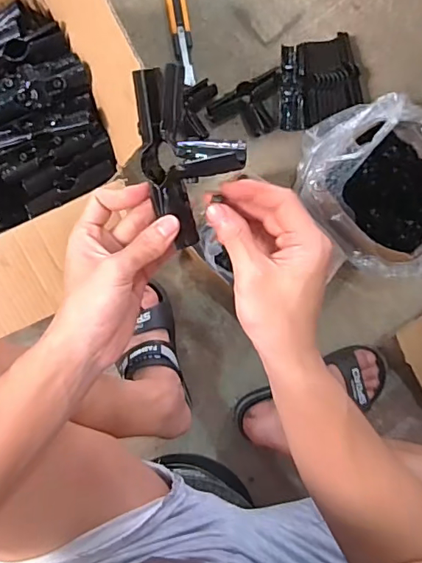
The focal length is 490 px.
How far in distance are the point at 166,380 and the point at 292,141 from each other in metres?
0.430

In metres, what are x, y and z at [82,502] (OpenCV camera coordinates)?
(-0.133, 0.227, 0.489)

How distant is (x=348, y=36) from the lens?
80.6 centimetres

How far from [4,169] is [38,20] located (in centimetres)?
23.0

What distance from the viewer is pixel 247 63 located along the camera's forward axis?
81.2 centimetres

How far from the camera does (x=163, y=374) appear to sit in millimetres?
698

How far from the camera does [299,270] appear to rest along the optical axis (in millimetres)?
351

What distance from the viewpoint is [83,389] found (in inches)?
14.93

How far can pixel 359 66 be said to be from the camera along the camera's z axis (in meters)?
0.808

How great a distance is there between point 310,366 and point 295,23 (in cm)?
67.7

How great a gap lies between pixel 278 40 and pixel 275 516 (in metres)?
0.716

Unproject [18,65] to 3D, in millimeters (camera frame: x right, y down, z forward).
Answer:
(-249, -280, 614)

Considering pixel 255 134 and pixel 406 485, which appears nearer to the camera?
pixel 406 485

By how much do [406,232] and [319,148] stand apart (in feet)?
0.650

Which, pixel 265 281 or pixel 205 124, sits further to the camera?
pixel 205 124

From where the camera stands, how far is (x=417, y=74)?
83.6 centimetres

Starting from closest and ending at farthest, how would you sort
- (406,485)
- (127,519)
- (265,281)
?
(265,281), (406,485), (127,519)

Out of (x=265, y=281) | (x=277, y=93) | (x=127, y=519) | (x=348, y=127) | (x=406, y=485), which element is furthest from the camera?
(x=277, y=93)

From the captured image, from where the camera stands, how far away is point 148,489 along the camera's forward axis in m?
0.579

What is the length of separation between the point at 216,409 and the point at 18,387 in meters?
0.501

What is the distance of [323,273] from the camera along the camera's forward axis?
354 mm

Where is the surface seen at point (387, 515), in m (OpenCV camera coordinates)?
(0.139, 0.186, 0.399)

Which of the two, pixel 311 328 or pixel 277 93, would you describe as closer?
pixel 311 328
